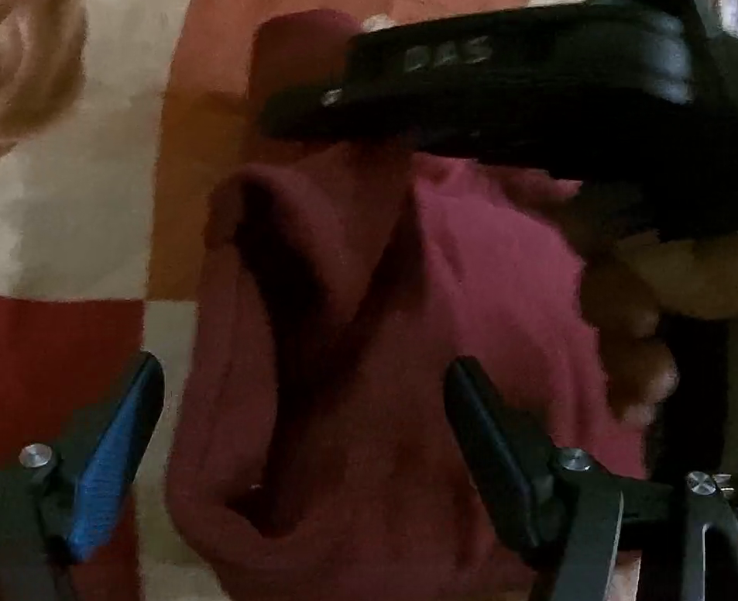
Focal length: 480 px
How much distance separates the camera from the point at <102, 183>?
The point at <102, 183> sits about 18.8 cm away.
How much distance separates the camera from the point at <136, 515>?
The point at <136, 515> sits about 12.1 cm away.
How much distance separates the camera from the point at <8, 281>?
The point at <8, 281> sits about 14.0 cm away.
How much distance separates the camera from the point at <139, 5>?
The point at <139, 5> sits about 21.2 cm away.
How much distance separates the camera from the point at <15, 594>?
The point at <15, 594> sits about 4.2 cm away.
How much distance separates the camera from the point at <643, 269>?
The point at <643, 269> sits about 11.3 cm away.
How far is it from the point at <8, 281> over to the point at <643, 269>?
20.8 cm or so.
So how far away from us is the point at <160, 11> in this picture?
Its depth is about 22.1 cm.
